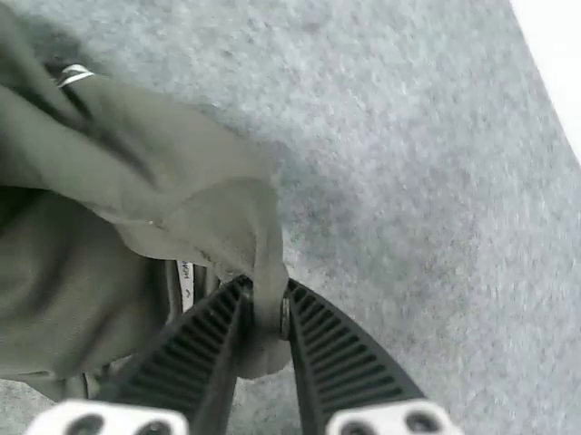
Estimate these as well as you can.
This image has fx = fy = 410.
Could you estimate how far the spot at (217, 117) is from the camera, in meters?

It's roughly 0.243 m from the lens.

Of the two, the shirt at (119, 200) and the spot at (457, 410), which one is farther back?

The spot at (457, 410) is more distant.

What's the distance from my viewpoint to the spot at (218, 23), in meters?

Roughly 0.238 m from the viewpoint.

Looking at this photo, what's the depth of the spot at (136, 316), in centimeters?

About 20.2 cm.

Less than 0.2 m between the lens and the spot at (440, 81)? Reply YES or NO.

NO

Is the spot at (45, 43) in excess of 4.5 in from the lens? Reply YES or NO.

YES

